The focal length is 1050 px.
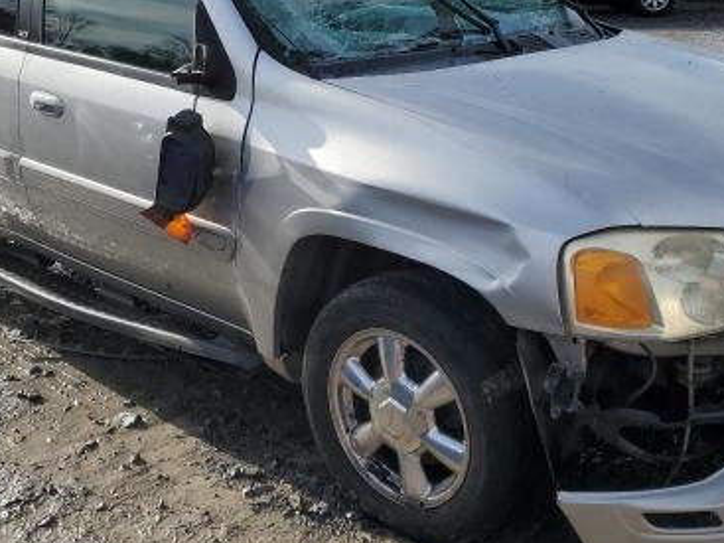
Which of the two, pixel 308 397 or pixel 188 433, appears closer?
pixel 308 397

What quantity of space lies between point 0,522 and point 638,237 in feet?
6.93

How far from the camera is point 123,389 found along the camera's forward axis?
4.13 m

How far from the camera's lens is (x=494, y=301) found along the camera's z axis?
8.39ft

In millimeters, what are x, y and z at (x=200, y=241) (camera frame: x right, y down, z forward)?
(-509, -94, 3332)

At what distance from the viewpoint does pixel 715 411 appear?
2.52m

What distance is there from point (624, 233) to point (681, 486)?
0.58 metres

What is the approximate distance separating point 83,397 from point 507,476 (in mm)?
1959

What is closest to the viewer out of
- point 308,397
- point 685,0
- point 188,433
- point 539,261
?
point 539,261

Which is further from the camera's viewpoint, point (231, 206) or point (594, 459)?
point (231, 206)

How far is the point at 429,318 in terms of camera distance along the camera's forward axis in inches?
106

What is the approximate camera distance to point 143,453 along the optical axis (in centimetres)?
365

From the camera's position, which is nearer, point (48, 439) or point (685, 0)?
point (48, 439)

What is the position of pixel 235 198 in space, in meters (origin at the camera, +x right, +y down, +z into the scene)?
(-0.38, -0.22, 3.17)

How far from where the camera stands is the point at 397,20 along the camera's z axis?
351cm

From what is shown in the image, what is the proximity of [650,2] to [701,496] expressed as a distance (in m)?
15.0

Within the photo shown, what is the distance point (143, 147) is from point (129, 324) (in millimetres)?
709

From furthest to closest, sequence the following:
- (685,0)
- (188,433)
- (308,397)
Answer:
(685,0)
(188,433)
(308,397)

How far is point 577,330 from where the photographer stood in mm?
2459

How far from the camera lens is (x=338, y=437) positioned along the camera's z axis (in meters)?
3.11

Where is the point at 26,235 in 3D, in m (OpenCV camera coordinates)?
(-1.35, -0.15, 4.29)

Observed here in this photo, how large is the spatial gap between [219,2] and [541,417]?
163 cm

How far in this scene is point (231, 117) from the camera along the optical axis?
125 inches
